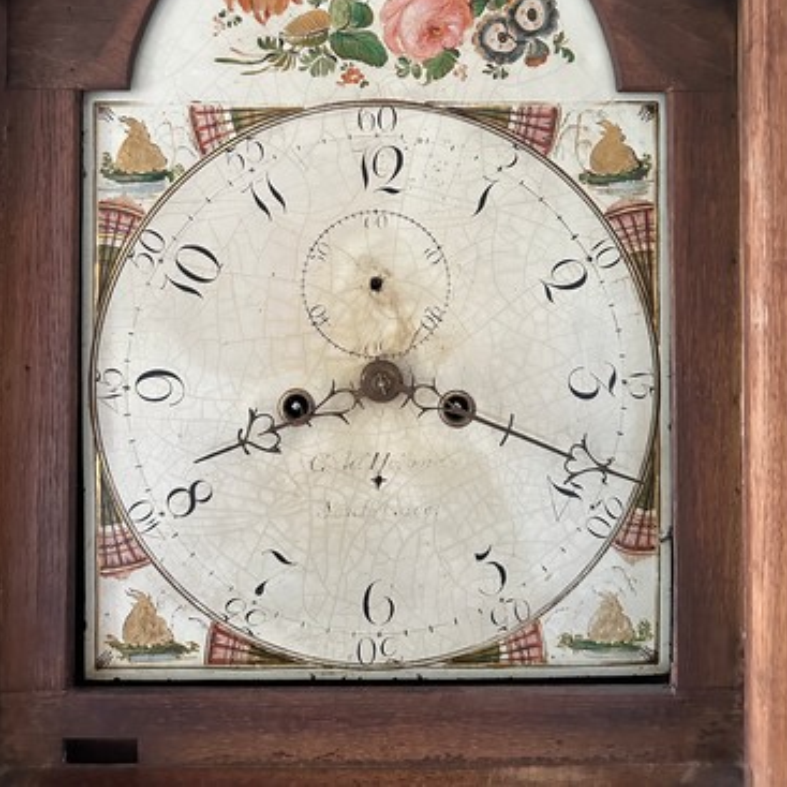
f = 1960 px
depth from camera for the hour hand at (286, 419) Close to 110.3 cm.
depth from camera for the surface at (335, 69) Close to 111.3 cm.
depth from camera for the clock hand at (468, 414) Close to 110.1 cm.
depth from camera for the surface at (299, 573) Close to 110.9 cm.
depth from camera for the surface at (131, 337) Close to 111.3 cm.
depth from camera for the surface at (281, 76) Close to 111.3 cm.
